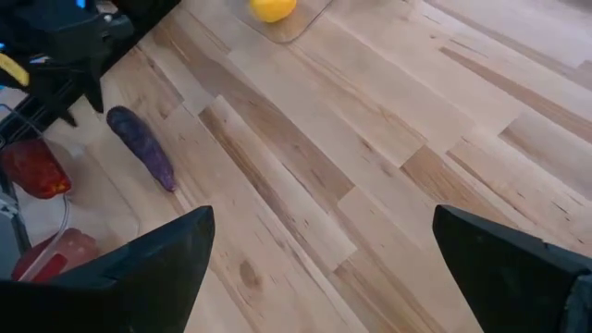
Operator: whats the distance to the purple eggplant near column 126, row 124 from the gripper fingers
No need to be exact.
Robot: 405 millimetres
Operator: Identify whether the end effector should move up or down in the wrist image to point at the yellow lemon.
Robot: Up
Operator: Relative to the gripper, how far over to the left or right is the yellow lemon? No need to be exact.
Robot: Left by 50 millimetres
Operator: Tell me the along-axis distance from the gripper's tips to the yellow lemon. No need to be exact.
Robot: 341 millimetres
